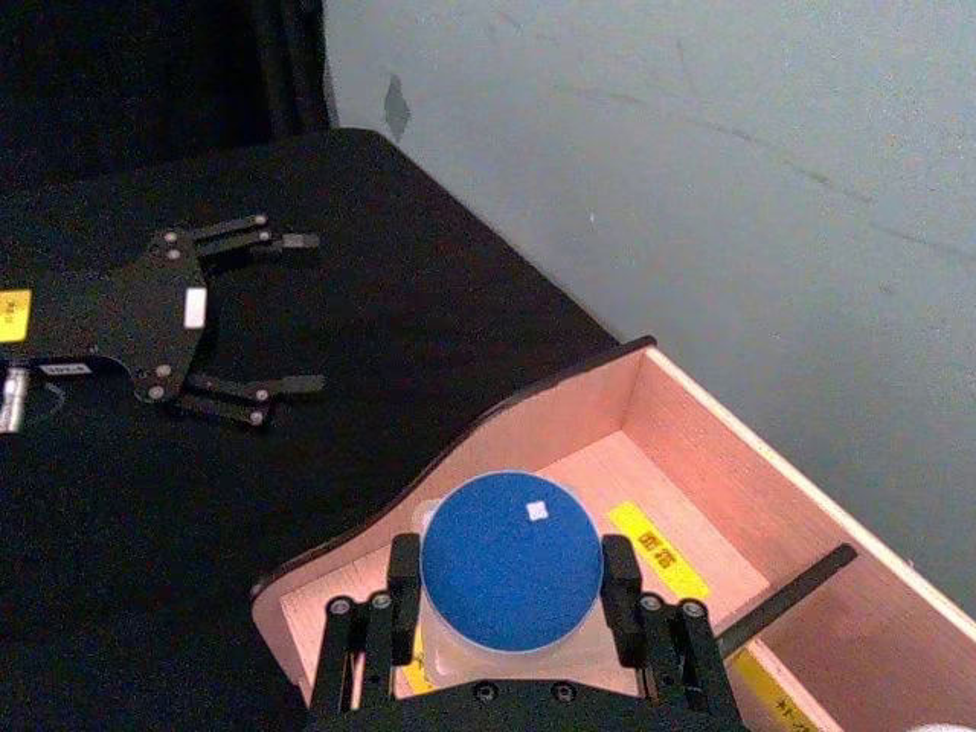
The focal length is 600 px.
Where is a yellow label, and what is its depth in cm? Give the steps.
Pixel: (656, 549)
Opposite edges: (616, 506), (699, 599)
Size in pixels = √((699 - 616)² + (599 - 506)²) = 125 px
Actual size ≈ 4.9 cm
Distance = focal length · actual size / size in pixels = 600 · 4.9 / 125 = 23.5 cm
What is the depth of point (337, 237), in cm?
56.3
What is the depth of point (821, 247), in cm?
30.4
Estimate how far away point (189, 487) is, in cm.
36.0
